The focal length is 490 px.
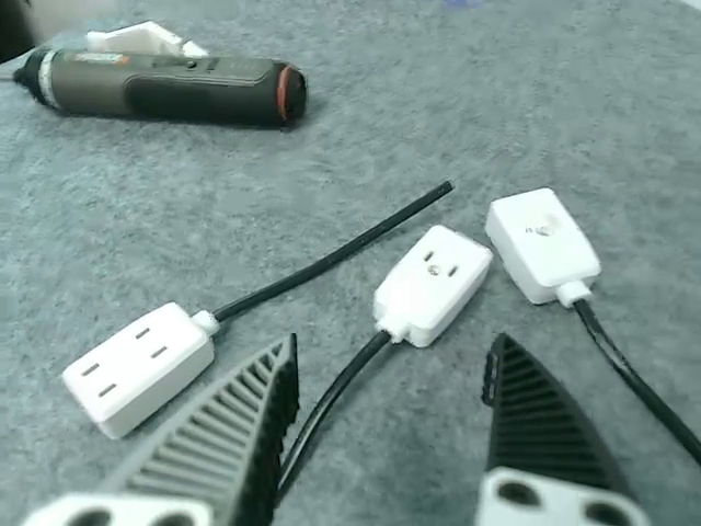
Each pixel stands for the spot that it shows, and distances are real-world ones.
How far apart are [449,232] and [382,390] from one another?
0.072 m

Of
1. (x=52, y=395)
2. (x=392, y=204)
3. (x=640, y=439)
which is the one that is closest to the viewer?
(x=640, y=439)

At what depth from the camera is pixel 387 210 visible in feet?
0.820

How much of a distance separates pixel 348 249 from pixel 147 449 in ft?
0.506

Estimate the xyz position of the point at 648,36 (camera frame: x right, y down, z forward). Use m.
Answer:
(0.202, -0.153, 0.332)

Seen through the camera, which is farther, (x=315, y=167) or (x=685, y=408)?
(x=315, y=167)

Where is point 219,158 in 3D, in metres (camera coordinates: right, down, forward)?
(-0.073, -0.060, 0.280)

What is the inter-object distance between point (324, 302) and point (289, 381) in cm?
10.7

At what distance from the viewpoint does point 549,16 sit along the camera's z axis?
1.158 feet

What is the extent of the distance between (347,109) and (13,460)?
0.241m

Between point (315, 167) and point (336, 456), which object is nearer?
point (336, 456)

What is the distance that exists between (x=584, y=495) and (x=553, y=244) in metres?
0.149

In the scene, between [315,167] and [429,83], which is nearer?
[315,167]

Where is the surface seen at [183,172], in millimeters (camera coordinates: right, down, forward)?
(-91, -51, 275)

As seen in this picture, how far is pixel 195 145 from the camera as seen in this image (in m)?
0.288

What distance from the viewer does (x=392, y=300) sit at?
19.4 centimetres

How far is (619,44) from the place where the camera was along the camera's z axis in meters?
0.327

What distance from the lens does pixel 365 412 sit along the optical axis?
0.188m

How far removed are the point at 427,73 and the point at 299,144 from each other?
0.102 meters

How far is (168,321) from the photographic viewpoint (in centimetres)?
19.6

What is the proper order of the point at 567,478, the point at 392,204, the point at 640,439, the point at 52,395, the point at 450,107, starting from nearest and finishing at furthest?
the point at 567,478, the point at 640,439, the point at 52,395, the point at 392,204, the point at 450,107

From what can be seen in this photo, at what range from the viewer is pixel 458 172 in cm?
26.4

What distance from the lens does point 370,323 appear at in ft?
0.692
